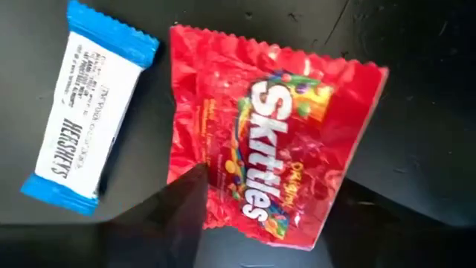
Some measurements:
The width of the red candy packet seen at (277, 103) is 0.061 metres.
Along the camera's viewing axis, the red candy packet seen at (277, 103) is 0.068 metres out.
